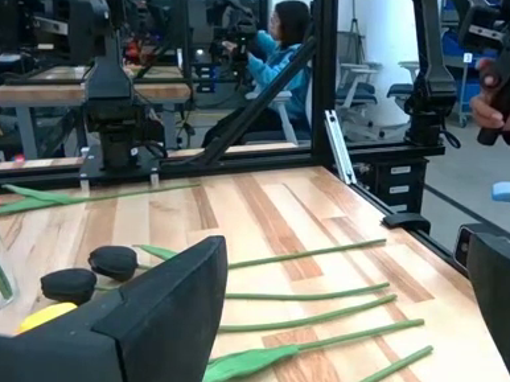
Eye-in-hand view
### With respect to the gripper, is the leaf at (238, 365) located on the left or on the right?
Left.

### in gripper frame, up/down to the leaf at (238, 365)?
Down by 20.0 cm.

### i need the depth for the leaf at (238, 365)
34.2 cm.

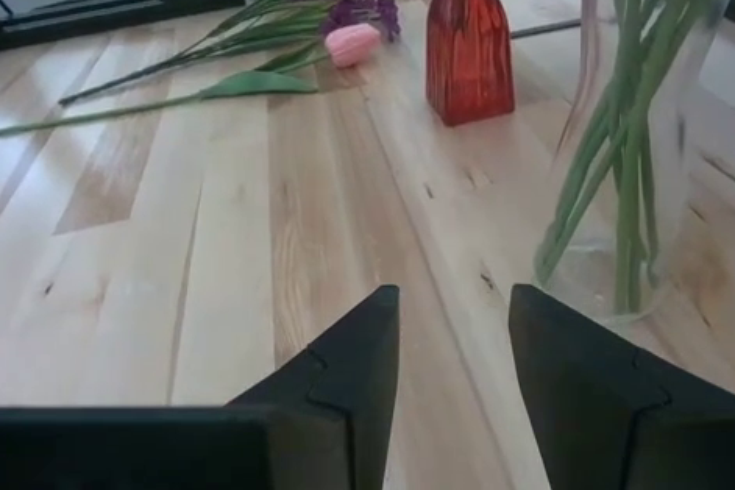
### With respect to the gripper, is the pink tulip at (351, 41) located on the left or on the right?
Left.

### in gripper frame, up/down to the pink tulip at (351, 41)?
Up by 4.3 cm.

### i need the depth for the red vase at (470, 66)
33.2 cm.

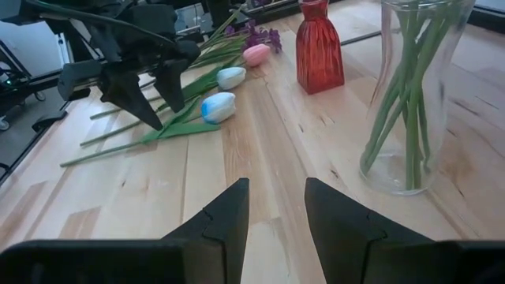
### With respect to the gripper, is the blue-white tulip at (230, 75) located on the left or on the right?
Left.

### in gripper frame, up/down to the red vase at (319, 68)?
Up by 3.0 cm.

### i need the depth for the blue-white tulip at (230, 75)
39.0 cm.

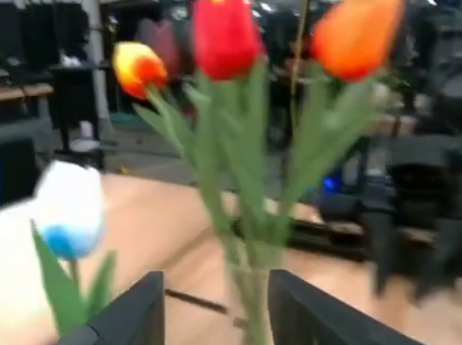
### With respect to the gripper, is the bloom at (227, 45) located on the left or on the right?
Right.

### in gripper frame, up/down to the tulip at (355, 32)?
Up by 7.1 cm.

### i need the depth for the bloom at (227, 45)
21.6 cm.

